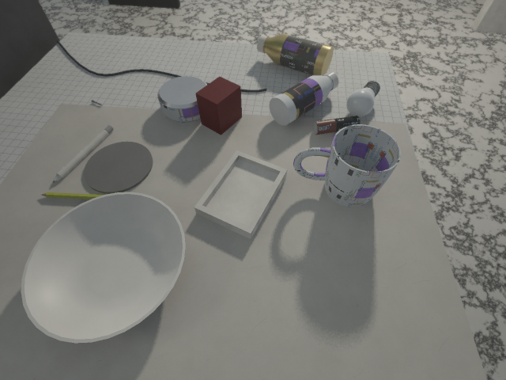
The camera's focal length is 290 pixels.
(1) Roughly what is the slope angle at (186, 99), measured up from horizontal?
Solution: 0 degrees
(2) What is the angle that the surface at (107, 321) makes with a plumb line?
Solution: 53 degrees
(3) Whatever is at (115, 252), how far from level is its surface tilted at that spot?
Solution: 0 degrees
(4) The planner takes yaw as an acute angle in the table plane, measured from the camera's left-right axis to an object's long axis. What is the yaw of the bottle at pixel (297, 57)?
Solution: 30 degrees
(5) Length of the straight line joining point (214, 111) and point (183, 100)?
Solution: 66 millimeters
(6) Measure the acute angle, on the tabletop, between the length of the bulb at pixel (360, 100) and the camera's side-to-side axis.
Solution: 54 degrees
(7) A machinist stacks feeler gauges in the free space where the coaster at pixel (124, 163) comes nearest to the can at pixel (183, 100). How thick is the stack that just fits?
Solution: 67 millimeters
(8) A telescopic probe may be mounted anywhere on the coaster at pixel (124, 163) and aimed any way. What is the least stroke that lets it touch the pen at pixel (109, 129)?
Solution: 9 millimeters
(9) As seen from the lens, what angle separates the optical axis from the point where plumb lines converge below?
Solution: 36 degrees
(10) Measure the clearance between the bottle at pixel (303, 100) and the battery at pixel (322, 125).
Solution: 24 millimeters
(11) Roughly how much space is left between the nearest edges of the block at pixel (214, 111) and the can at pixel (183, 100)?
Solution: 7 millimeters
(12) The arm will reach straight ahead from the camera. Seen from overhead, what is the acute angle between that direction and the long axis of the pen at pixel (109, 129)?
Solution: 24 degrees
